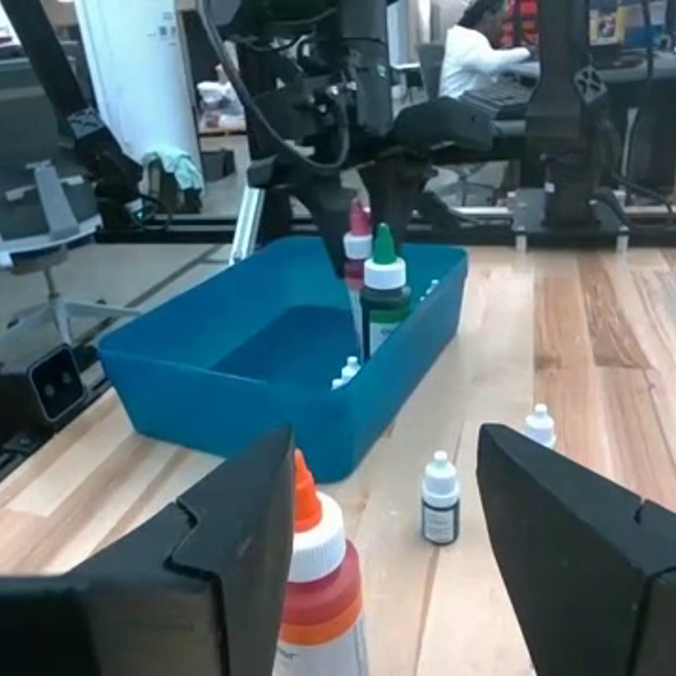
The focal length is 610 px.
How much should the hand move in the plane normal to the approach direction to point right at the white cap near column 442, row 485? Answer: Shift 4.6 centimeters right and 11.5 centimeters down.
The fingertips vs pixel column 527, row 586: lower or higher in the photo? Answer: In the photo, the fingertips appear higher than pixel column 527, row 586.
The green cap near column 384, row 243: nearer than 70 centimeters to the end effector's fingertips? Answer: yes
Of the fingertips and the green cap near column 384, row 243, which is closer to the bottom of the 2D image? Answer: The fingertips are closer to the bottom edge than the green cap near column 384, row 243.
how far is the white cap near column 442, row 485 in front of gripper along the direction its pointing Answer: I'd say 15.8 centimeters.
